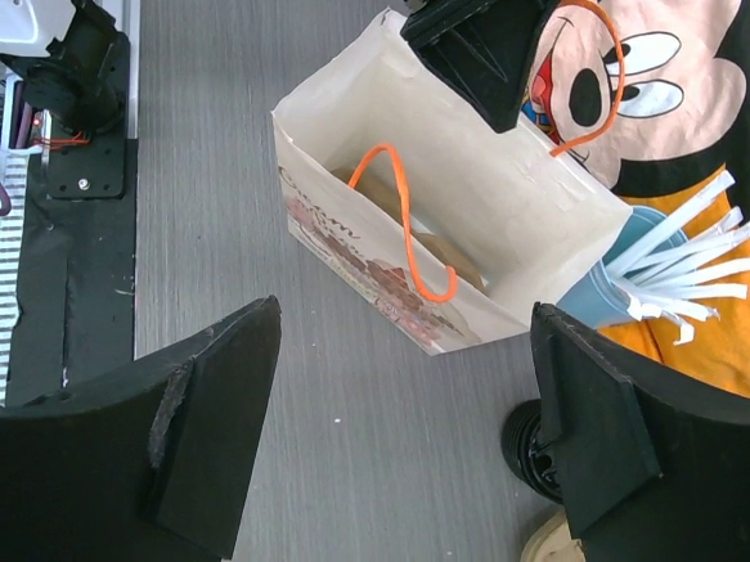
[request] Of the gripper's left or right sides in the wrist camera view, which one lacks the blue cup?
[reply] left
[request] On which side of the blue cup, left or right as the camera sees it, should a brace go so it doesn't tip when the gripper pushes it sideways?
[reply] right
